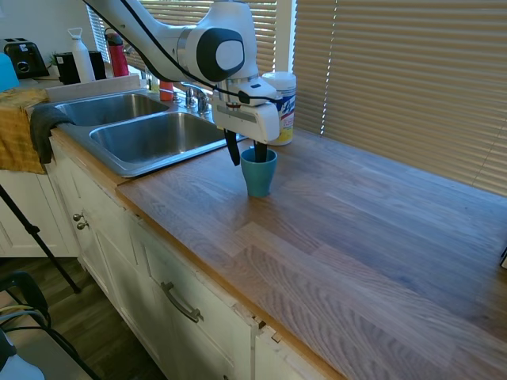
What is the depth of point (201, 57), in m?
0.502
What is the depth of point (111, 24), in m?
0.497
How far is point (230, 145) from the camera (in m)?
0.752
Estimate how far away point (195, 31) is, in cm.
50.5
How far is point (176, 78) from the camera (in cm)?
57.5
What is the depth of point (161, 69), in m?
0.568
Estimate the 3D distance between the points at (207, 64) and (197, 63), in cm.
1.5
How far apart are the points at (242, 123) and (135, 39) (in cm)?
25.0
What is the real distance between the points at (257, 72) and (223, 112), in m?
0.129
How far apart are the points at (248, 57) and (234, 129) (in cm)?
16.1
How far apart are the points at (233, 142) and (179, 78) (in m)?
0.213
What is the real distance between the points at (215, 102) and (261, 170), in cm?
18.7
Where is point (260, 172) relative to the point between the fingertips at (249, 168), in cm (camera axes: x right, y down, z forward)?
2.6, 1.3, -3.9
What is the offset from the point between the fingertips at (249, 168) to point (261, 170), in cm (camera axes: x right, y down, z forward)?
2.9, 0.8, -4.0
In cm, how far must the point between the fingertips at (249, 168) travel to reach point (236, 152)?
5.1
